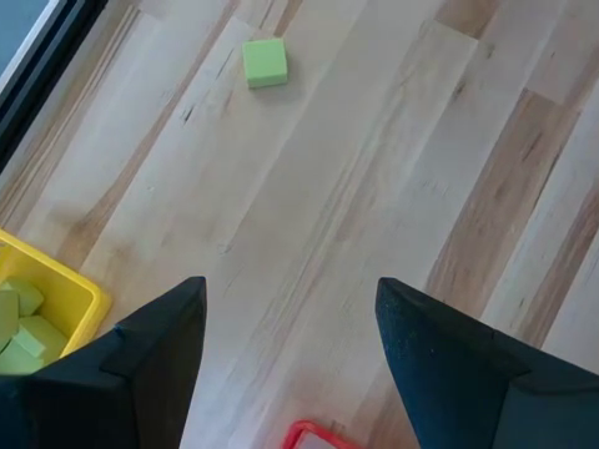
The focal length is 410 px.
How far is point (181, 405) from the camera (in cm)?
8.3
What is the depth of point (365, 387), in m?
0.28
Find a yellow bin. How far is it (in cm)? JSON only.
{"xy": [46, 281], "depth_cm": 29.8}
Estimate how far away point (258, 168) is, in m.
0.30
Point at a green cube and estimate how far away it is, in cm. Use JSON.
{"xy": [263, 64], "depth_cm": 29.8}
